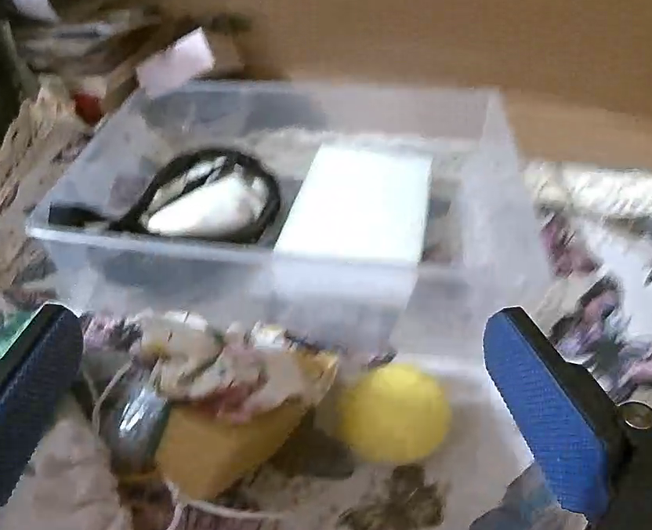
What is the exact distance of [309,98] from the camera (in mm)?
311

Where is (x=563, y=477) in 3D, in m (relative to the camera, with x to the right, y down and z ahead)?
(0.043, 0.040, 0.074)

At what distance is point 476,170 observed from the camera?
331 millimetres

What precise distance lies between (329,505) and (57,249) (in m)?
0.18

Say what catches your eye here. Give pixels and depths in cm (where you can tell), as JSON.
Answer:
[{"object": "clear bin", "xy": [451, 295]}, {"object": "ball", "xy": [393, 422], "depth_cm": 19.0}, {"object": "pouch", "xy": [59, 496]}, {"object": "sponge", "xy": [216, 444]}]

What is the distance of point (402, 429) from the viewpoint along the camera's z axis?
0.618ft

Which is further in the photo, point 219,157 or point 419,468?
point 219,157

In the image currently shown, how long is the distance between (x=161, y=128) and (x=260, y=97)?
0.09 m

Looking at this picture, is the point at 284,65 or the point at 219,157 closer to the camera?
the point at 219,157

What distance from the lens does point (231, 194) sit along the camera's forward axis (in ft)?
0.97

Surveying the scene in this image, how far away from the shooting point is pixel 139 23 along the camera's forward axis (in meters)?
0.35

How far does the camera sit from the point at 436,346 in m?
0.24

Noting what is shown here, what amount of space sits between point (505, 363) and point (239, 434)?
0.11 meters

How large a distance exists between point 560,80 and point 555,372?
37.2cm

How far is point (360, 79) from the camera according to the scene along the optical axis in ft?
1.34

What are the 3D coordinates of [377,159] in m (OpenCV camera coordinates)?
(0.035, -0.070, 0.321)

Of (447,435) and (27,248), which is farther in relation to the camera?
(27,248)

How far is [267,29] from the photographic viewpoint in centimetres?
39.3
